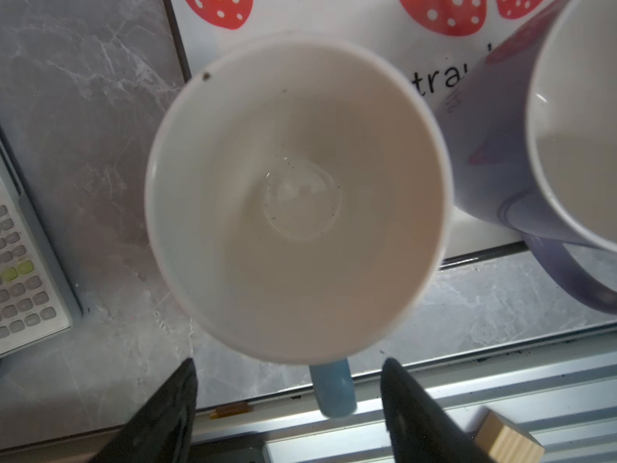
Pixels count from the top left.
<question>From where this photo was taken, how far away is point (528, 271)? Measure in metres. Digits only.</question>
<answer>0.183</answer>
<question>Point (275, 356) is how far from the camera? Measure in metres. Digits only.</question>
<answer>0.073</answer>
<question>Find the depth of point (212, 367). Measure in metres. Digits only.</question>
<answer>0.196</answer>
